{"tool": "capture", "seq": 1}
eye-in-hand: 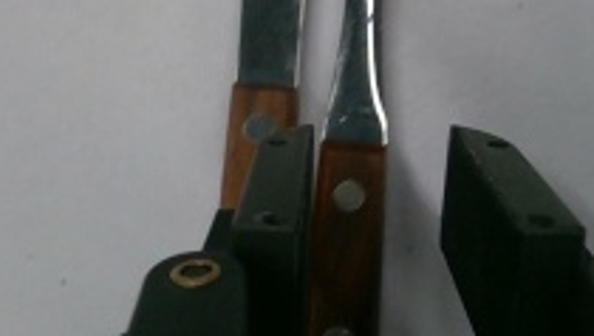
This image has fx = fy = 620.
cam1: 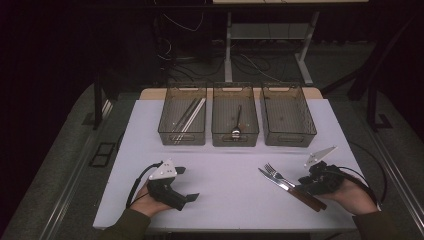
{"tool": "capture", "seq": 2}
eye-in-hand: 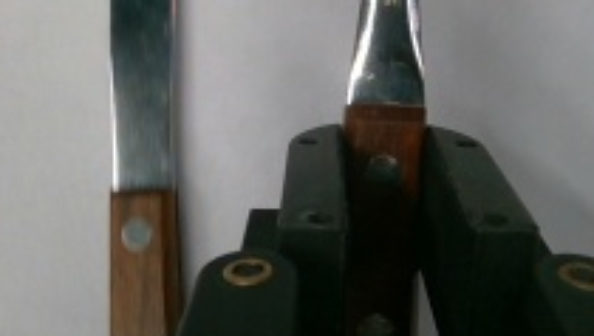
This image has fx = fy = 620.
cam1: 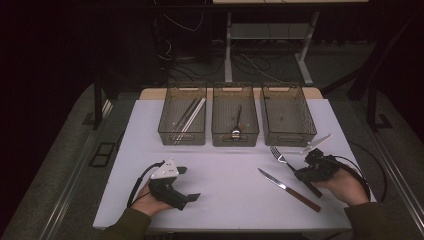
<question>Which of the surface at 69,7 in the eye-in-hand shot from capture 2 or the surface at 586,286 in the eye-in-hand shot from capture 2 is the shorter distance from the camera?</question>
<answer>The surface at 586,286 in the eye-in-hand shot from capture 2.</answer>
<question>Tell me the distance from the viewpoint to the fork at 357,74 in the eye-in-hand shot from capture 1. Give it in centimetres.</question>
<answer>Approx. 12 centimetres.</answer>
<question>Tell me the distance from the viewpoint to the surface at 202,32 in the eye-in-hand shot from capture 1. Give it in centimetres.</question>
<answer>Approx. 13 centimetres.</answer>
